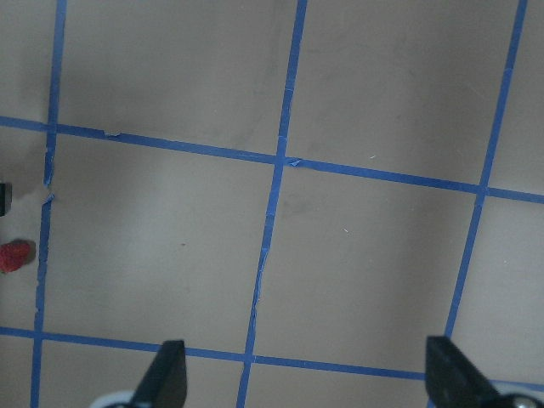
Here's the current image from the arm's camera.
**Would pixel (137, 96) be more than 70 centimetres from the camera in this shot?**
no

**depth from camera for pixel (399, 170)**
approx. 44.5 centimetres

**Give the 3D distance separating pixel (5, 170) and pixel (55, 341).**
approx. 20.1 centimetres

